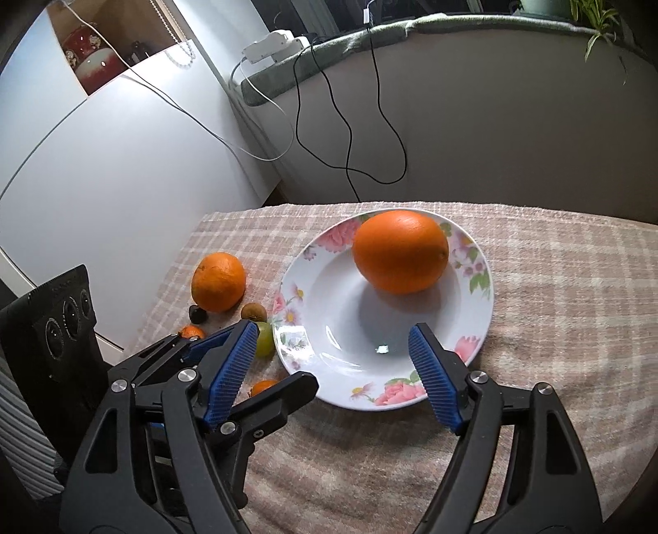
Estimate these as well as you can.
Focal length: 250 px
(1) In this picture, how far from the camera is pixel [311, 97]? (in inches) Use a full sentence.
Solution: The distance from the camera to pixel [311, 97] is 18.0 in.
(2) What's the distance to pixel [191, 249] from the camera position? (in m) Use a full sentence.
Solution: The range from the camera to pixel [191, 249] is 0.428 m.
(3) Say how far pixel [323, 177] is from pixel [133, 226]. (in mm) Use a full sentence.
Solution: Measured in 3D, the distance from pixel [323, 177] to pixel [133, 226] is 476 mm.
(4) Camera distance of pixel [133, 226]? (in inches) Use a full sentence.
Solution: Pixel [133, 226] sits 15.1 in from the camera.
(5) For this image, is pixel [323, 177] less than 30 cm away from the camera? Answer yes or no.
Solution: No
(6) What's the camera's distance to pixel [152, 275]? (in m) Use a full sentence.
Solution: Relative to the camera, pixel [152, 275] sits at a depth of 0.426 m.
